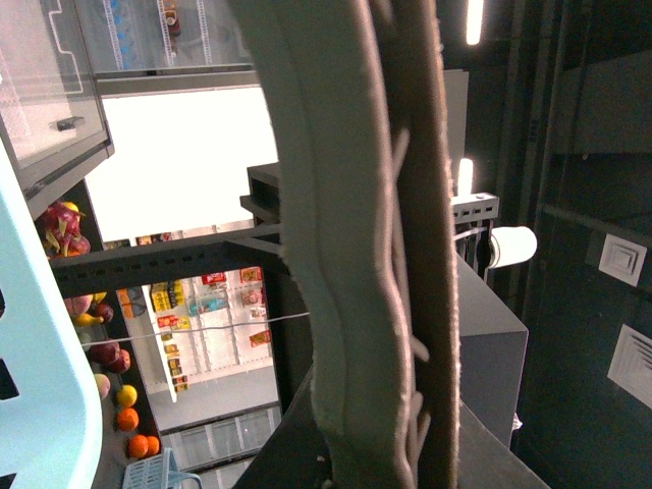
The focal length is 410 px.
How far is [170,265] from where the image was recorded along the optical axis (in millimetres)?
622

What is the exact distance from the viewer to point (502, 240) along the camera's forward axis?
80.1cm

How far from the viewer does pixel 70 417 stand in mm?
211

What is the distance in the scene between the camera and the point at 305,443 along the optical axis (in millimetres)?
63

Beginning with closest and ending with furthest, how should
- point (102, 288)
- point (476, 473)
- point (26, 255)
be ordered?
point (476, 473) < point (26, 255) < point (102, 288)

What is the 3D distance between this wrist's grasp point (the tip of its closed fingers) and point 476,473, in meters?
0.05

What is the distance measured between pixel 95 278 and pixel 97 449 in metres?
0.45

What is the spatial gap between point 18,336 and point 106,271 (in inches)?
16.76

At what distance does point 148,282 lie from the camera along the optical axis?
0.62m

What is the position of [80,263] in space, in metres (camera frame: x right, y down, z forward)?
(-0.351, 0.021, 0.579)

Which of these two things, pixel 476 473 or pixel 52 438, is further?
pixel 52 438

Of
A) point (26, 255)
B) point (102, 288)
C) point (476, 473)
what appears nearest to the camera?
point (476, 473)

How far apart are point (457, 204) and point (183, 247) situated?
48.8 centimetres

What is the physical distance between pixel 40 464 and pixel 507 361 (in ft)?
0.97

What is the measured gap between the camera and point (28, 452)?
0.642 ft

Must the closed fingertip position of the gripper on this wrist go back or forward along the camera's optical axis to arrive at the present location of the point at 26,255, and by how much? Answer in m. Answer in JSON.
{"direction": "forward", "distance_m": 0.094}

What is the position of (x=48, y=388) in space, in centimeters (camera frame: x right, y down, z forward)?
(-14.6, 7.4, 21.2)

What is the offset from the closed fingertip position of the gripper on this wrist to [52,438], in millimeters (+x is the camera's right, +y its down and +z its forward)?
(-147, 75, 101)

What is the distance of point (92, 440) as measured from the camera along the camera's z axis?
0.686 feet

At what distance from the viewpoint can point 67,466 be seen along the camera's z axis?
0.20 m

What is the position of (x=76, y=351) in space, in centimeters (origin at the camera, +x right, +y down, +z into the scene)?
(-13.6, 5.7, 22.0)

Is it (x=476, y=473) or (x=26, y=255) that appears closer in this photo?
(x=476, y=473)

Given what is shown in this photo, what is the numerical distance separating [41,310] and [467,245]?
28.48 inches

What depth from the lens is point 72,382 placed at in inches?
8.43

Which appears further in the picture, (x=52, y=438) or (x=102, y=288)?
(x=102, y=288)
